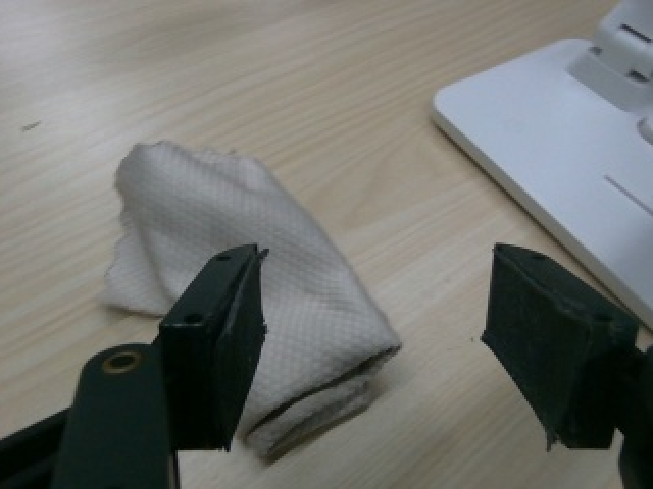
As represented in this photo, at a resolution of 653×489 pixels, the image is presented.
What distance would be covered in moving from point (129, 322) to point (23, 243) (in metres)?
0.066

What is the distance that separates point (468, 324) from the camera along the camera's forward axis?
175 mm

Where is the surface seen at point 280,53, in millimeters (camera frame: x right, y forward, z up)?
(-29, 281, 121)

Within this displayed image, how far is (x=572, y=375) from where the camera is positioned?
0.070 m

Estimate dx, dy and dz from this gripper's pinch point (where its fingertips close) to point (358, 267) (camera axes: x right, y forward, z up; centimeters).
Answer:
(0.0, 7.7, -0.2)

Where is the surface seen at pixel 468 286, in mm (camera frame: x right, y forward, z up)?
(60, 185, -18)

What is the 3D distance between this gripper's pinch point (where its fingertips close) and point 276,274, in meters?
0.064

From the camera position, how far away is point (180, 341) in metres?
0.069

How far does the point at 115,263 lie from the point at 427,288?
0.428ft

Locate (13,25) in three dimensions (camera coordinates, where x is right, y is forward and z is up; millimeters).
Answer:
(-205, 294, 144)

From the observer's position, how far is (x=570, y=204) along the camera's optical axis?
194mm

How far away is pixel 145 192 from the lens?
0.567 ft

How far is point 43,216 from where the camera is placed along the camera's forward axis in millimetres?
202

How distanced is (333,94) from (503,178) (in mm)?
109

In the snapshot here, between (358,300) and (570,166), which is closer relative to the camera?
(358,300)

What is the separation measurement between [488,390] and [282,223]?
100 millimetres

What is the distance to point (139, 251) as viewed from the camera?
187mm

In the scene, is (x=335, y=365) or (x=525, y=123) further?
(x=525, y=123)

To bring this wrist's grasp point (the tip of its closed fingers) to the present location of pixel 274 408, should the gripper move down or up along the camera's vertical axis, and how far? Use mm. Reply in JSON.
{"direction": "down", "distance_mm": 43}

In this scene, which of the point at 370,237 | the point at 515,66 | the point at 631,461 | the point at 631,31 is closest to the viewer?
the point at 631,461

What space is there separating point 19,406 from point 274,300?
0.094 meters

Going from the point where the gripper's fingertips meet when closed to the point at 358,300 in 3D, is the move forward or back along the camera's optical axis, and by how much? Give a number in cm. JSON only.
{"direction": "forward", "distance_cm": 4.5}

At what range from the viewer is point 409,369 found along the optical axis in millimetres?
164

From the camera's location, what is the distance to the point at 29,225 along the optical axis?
0.200 metres

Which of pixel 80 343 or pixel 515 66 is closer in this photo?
pixel 80 343

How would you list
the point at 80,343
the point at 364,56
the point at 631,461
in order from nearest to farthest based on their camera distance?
1. the point at 631,461
2. the point at 80,343
3. the point at 364,56

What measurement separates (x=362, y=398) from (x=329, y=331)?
28 mm
